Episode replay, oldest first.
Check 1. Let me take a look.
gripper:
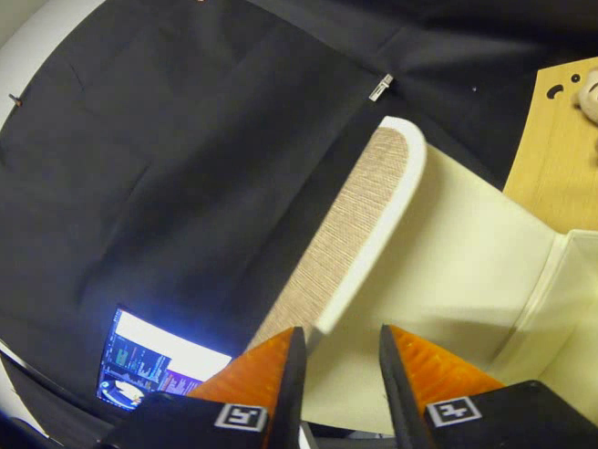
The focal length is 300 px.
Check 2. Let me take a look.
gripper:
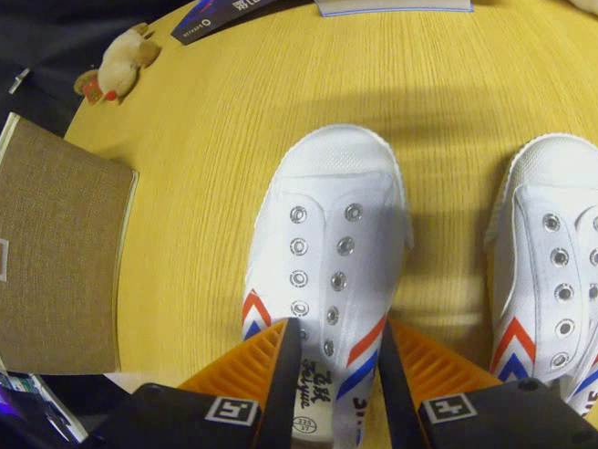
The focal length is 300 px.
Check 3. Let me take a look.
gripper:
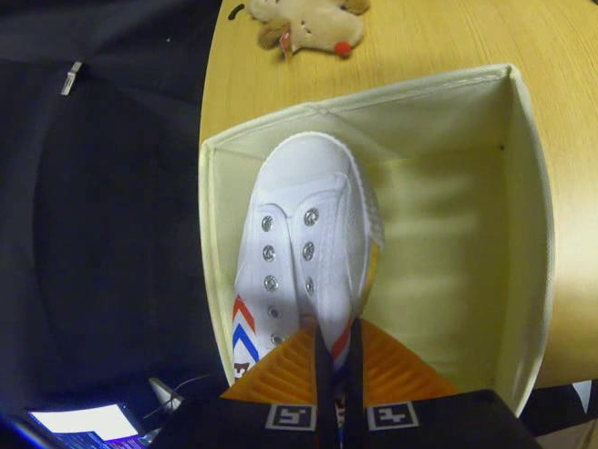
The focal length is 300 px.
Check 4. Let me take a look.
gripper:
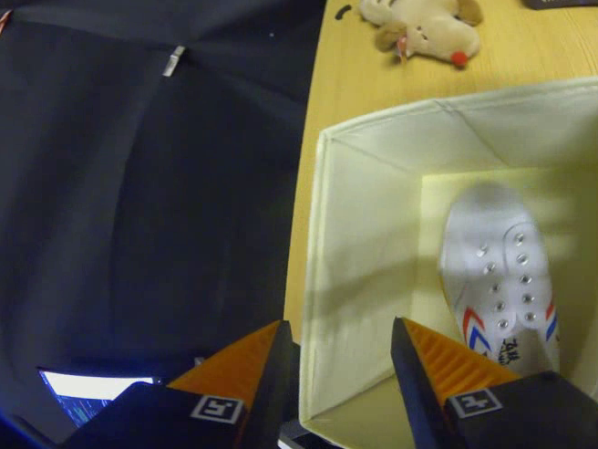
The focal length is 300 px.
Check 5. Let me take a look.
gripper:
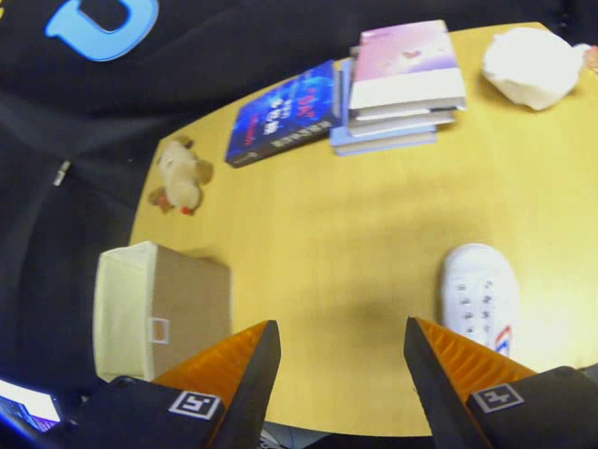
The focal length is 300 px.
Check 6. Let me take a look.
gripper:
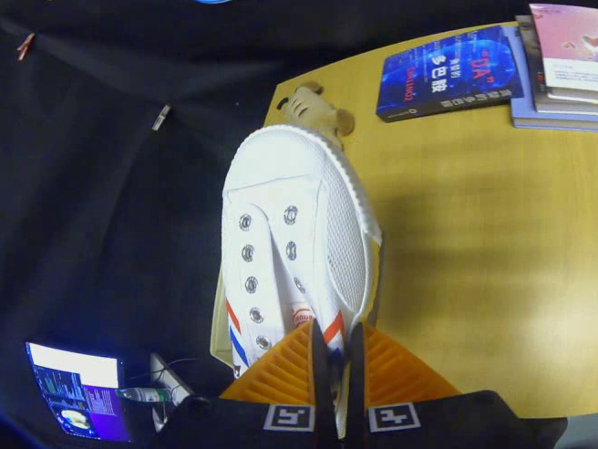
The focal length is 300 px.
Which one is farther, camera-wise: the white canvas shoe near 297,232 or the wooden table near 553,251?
The wooden table.
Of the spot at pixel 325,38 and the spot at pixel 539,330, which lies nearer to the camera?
The spot at pixel 539,330.
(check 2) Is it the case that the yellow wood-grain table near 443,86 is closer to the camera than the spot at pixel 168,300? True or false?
True.
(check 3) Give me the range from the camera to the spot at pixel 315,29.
0.289 m.
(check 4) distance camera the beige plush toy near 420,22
0.262 m.
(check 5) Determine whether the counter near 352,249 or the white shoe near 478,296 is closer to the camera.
The white shoe.
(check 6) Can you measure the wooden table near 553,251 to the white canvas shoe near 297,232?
0.352 m.
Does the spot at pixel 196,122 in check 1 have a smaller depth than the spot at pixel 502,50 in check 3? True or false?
False.
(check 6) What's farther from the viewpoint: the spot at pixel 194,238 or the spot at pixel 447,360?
The spot at pixel 194,238.
